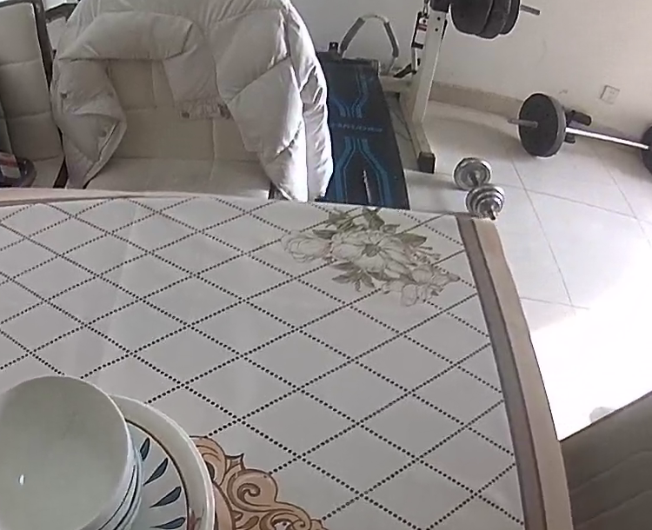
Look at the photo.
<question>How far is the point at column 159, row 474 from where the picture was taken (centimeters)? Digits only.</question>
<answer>36.1</answer>
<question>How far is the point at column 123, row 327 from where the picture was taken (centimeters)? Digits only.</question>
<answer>48.3</answer>
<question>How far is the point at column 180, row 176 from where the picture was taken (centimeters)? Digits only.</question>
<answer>109.3</answer>
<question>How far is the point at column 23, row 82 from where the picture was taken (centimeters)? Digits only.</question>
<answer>99.4</answer>
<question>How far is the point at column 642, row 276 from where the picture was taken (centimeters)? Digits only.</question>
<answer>175.2</answer>
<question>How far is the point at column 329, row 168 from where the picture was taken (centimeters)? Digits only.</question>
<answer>130.3</answer>
